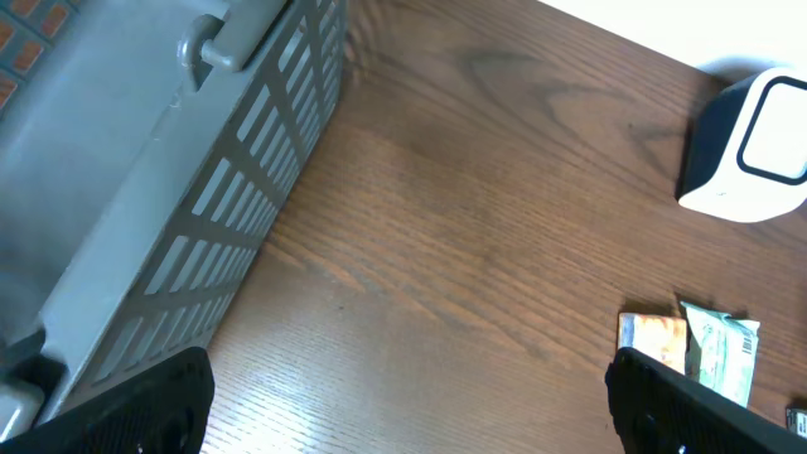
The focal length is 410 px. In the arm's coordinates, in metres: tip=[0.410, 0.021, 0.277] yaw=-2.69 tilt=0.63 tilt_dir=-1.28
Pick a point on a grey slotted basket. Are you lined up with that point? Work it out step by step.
Grey slotted basket: pixel (172, 256)
Going straight down, the gripper lands at: (367, 315)
Error right in the picture ≈ -0.084 m
Error up in the picture ≈ 0.032 m
Picture right, in the arm's axes = (cos(yaw), sin(yaw)) = (cos(-2.69), sin(-2.69)) = (-0.900, -0.436)
Picture up, in the arm's axes = (-sin(yaw), cos(yaw)) = (0.436, -0.900)
Move = error right · picture right + error up · picture up = -0.084 · (-0.900, -0.436) + 0.032 · (0.436, -0.900) = (0.090, 0.008) m
Goal = tip + move = (0.410, 0.021) + (0.090, 0.008) = (0.500, 0.029) m
Distance to move = √(0.090² + 0.008²) = 0.090 m
Lined up (within 0.02 m)? 0.090 ≥ 0.02, so no
